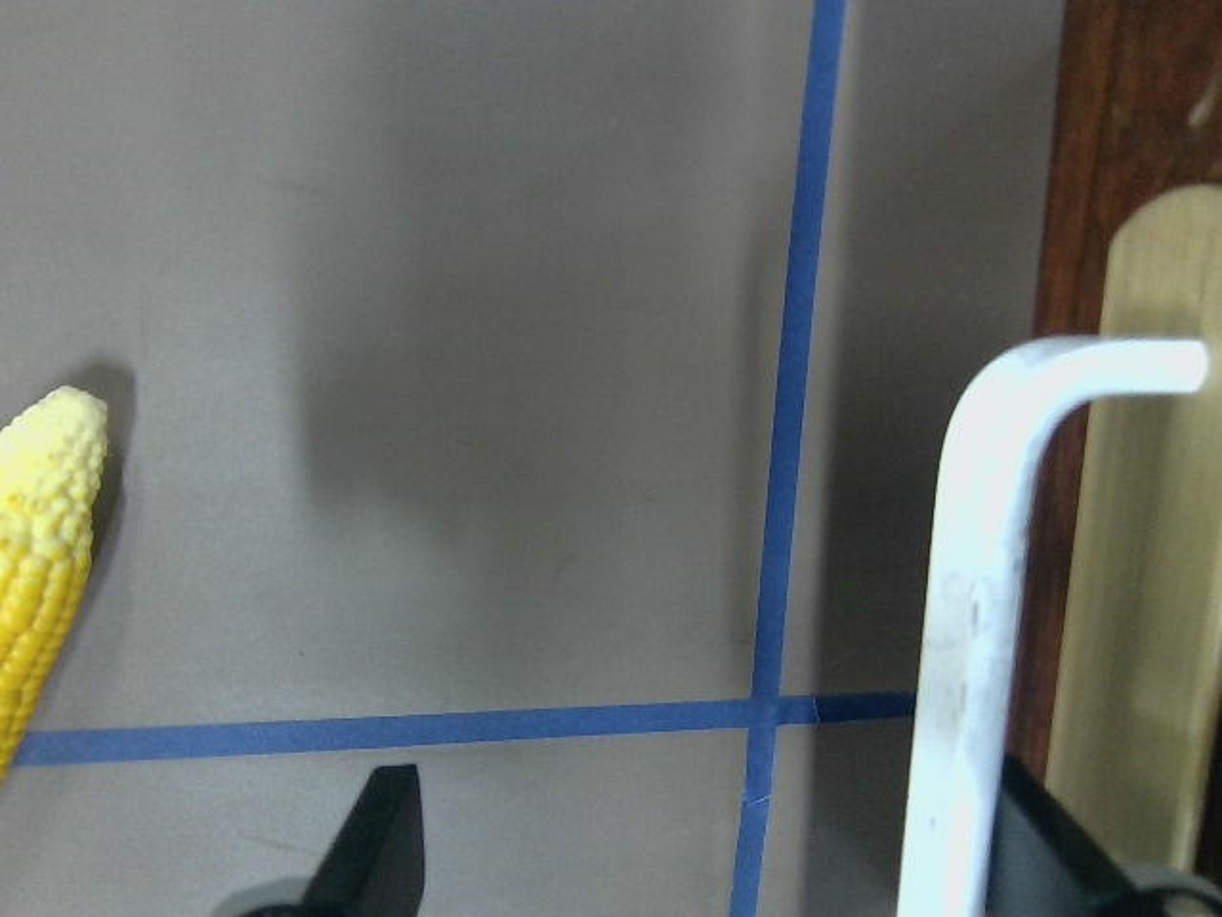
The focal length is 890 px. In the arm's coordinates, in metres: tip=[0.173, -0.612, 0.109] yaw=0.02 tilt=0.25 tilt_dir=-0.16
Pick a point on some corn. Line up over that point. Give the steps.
Corn: at (52, 449)
Going straight down, the gripper lands at: (566, 594)
Gap right in the picture ~ -0.124 m
Gap up in the picture ~ 0.056 m
Picture right, in the arm's axes = (cos(yaw), sin(yaw)) = (cos(0.02), sin(0.02)) = (1.000, 0.020)
Picture up, in the arm's axes = (-sin(yaw), cos(yaw)) = (-0.020, 1.000)
Move = gap right * picture right + gap up * picture up = -0.124 * (1.000, 0.020) + 0.056 * (-0.020, 1.000) = (-0.125, 0.054) m
Target = tip + move = (0.173, -0.612) + (-0.125, 0.054) = (0.048, -0.558) m
Distance to move = sqrt((-0.125)**2 + 0.054**2) = 0.136 m
Already lined up (within 0.02 m)? 0.136 >= 0.02, so no
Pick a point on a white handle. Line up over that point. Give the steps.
White handle: at (1007, 415)
Going straight down, the gripper lands at: (566, 594)
Gap right in the picture ~ 0.045 m
Gap up in the picture ~ 0.066 m
Picture right, in the arm's axes = (cos(yaw), sin(yaw)) = (cos(0.02), sin(0.02)) = (1.000, 0.020)
Picture up, in the arm's axes = (-sin(yaw), cos(yaw)) = (-0.020, 1.000)
Move = gap right * picture right + gap up * picture up = 0.045 * (1.000, 0.020) + 0.066 * (-0.020, 1.000) = (0.044, 0.067) m
Target = tip + move = (0.173, -0.612) + (0.044, 0.067) = (0.217, -0.545) m
Distance to move = sqrt(0.044**2 + 0.067**2) = 0.080 m
Already lined up (within 0.02 m)? 0.080 >= 0.02, so no
